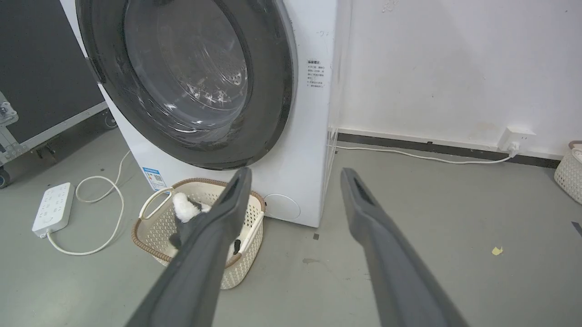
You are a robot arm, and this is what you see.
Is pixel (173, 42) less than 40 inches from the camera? Yes.
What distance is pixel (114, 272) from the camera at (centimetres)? It's 59.6 centimetres away.
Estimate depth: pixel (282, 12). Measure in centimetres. I'd say 33.5 centimetres.
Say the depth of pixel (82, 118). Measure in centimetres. I'd say 108.2 centimetres.
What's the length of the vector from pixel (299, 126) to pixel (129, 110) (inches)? It's about 16.8 inches.
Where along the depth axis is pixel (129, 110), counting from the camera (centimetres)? It's roughly 54.5 centimetres from the lens.
